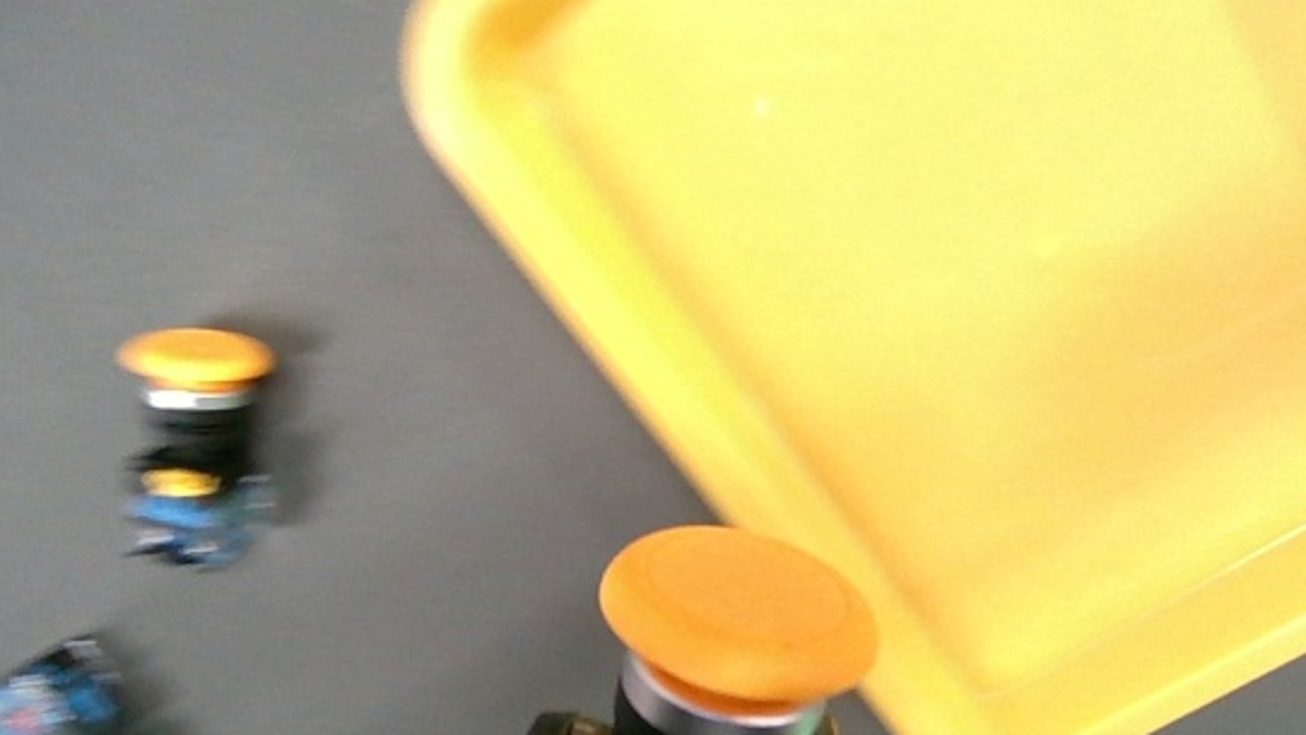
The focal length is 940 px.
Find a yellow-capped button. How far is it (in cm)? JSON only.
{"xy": [743, 618], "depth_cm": 12.5}
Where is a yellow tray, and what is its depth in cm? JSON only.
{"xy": [1015, 225], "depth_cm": 30.0}
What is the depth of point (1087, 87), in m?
0.29
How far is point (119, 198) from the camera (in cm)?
30.7
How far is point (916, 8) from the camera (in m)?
0.28
